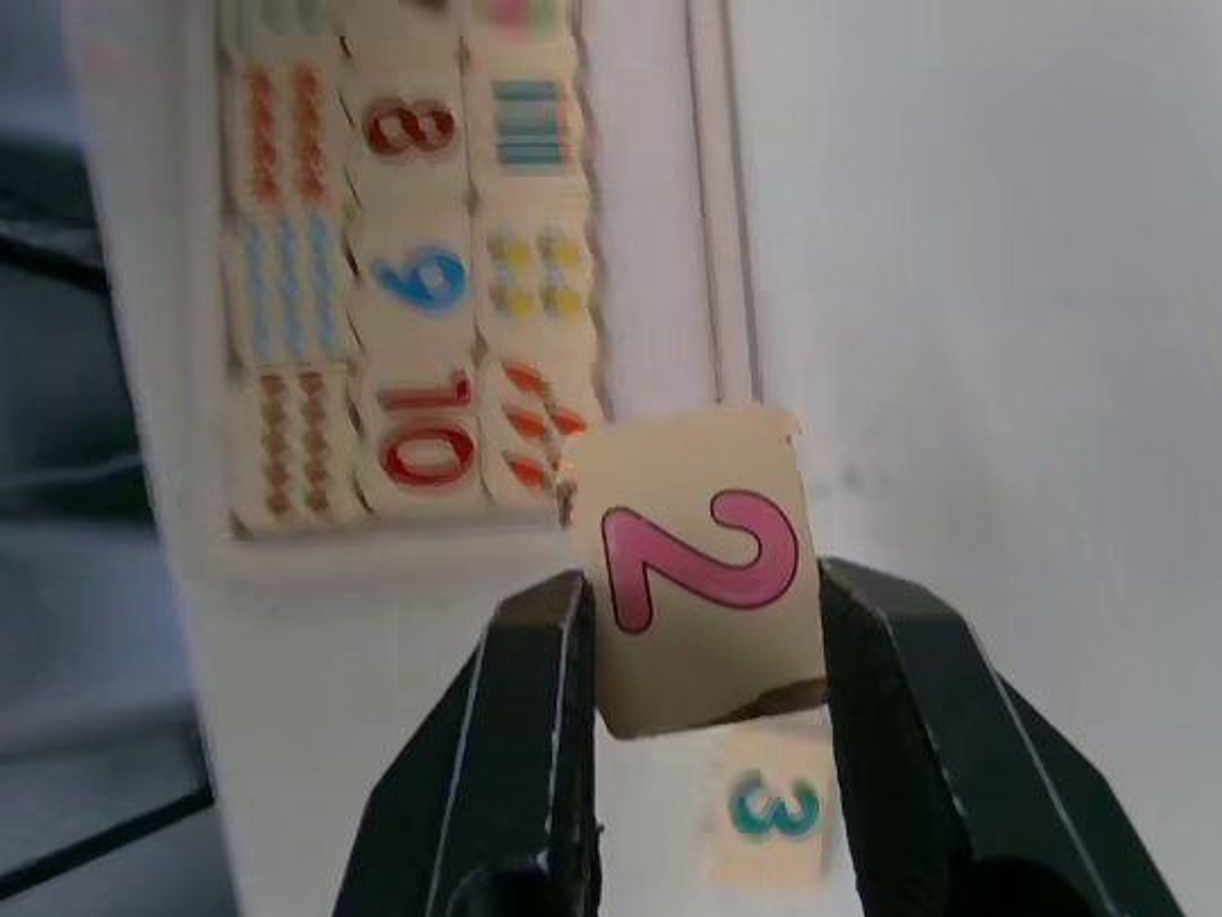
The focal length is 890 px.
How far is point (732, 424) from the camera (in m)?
0.101
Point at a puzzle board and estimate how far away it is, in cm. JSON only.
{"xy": [412, 191], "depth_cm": 20.4}
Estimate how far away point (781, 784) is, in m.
0.208
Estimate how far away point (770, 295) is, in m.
0.216
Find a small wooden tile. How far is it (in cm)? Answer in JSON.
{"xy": [775, 775], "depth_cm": 20.9}
